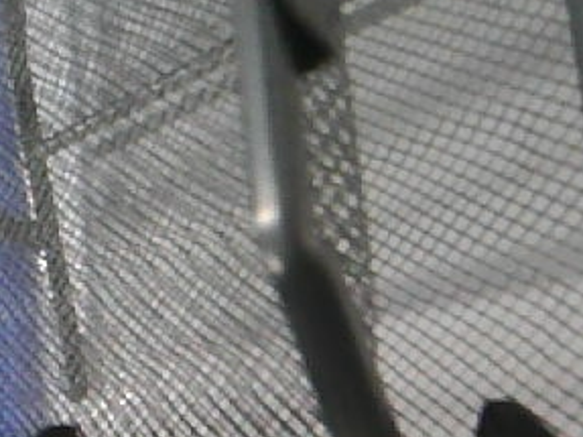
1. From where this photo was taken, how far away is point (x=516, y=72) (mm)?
225 mm
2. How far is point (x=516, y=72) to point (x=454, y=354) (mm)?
68 mm
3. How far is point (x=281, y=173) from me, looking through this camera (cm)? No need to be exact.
9 cm
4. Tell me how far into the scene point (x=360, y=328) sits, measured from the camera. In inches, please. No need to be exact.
4 in
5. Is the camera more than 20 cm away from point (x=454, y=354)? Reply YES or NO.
YES
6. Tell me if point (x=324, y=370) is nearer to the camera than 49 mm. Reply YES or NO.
NO
